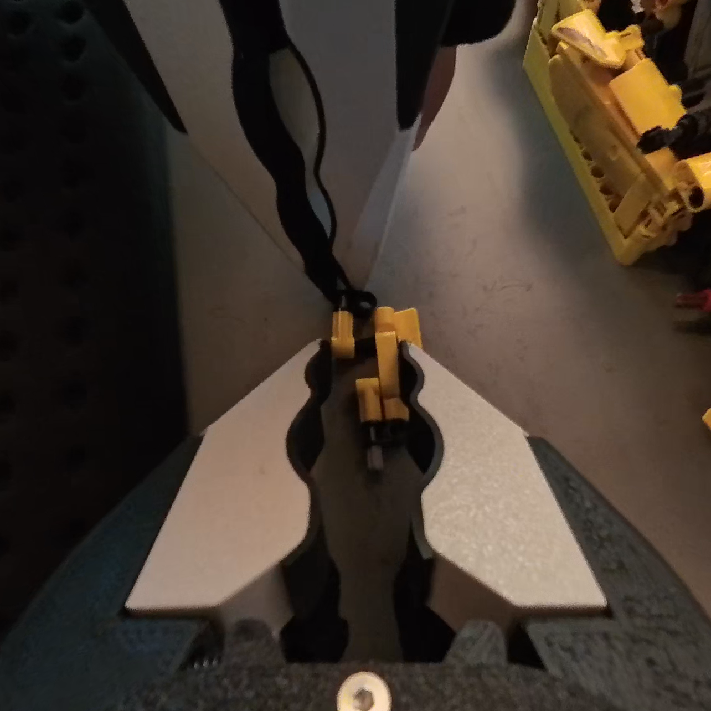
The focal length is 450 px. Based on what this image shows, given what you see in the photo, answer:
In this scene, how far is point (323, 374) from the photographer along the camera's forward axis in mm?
125

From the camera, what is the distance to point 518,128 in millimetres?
187

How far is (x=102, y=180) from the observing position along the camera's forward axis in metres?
0.18

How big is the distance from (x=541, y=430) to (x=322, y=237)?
9.5 centimetres

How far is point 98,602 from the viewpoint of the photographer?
0.204 ft

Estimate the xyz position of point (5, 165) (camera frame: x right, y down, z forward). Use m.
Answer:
(-0.133, -0.071, 0.184)

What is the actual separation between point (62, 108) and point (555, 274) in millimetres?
203

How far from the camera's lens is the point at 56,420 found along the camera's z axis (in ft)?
0.47

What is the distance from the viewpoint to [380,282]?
0.556ft

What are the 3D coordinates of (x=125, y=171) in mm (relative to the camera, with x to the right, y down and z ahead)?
(-88, -70, 183)

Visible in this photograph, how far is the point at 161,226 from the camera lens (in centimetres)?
18.5

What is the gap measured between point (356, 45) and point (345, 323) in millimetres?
77

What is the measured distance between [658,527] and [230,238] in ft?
0.59

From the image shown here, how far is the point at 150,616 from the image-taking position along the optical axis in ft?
0.20

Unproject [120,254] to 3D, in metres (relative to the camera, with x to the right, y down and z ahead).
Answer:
(-0.084, -0.035, 0.168)

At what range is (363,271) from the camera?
5.91 inches
